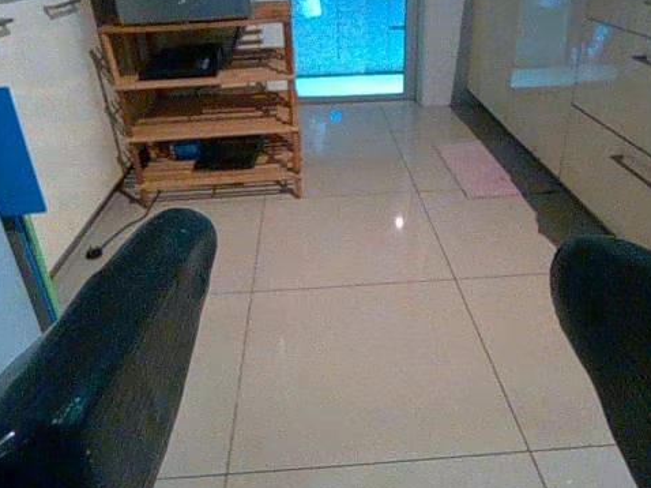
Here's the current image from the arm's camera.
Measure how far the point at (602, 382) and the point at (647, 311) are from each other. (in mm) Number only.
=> 18
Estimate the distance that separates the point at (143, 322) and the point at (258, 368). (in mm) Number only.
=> 1142
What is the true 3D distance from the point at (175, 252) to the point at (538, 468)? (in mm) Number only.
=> 1024
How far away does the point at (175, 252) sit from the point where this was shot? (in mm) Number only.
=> 85
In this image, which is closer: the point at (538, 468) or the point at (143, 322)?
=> point at (143, 322)
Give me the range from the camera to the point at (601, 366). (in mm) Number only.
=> 89
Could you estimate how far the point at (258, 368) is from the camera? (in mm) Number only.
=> 1181
